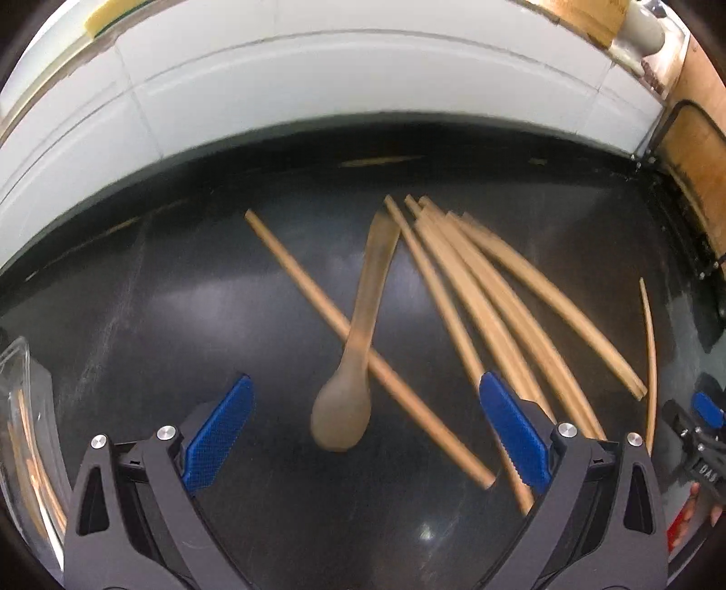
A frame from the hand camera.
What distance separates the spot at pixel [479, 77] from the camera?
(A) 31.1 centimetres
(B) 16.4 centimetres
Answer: B
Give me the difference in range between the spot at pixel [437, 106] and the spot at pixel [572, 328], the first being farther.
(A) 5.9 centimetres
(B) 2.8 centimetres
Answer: B
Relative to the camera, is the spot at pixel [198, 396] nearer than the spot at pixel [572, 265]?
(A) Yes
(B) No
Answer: A
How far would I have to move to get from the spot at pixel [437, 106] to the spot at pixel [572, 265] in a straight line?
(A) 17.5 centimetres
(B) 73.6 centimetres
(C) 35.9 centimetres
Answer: A
